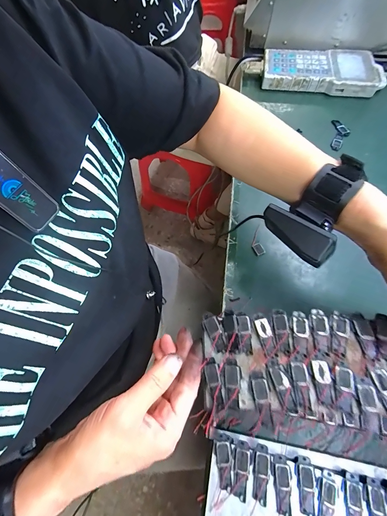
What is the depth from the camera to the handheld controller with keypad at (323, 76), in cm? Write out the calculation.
Edge pixels: (263, 69), (385, 75)
True span parallel to the image plane ~ 24.1 cm
Apparent span = sqrt((385 - 263)**2 + (75 - 69)**2) = 122 px
Focal length ~ 260 px
Depth = focal length * true span / apparent span = 260 * 24.1 / 122 = 51.4 cm
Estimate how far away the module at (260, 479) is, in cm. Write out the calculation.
Edge pixels: (262, 445), (259, 503)
True span parallel to the image plane ~ 5.3 cm
Apparent span = sqrt((262 - 259)**2 + (503 - 445)**2) = 58 px
Depth = focal length * true span / apparent span = 260 * 5.3 / 58 = 23.8 cm
